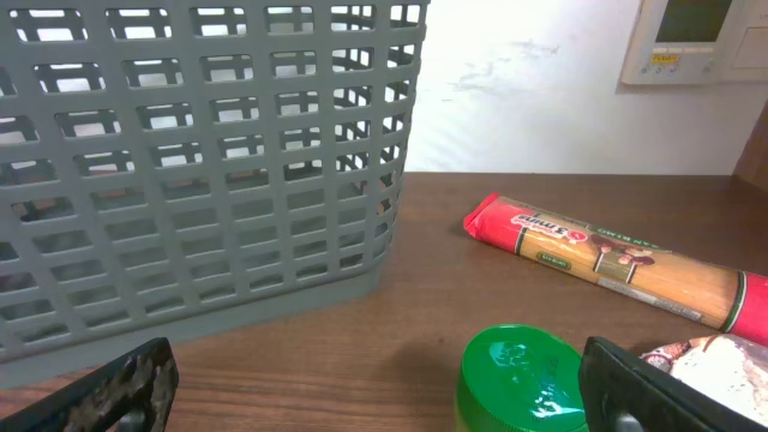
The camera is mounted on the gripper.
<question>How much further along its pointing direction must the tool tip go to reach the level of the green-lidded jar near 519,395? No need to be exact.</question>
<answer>6 centimeters</answer>
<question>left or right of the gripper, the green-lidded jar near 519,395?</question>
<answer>Right</answer>
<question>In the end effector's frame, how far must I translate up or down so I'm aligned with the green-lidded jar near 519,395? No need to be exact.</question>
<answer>Down: 8 centimeters</answer>
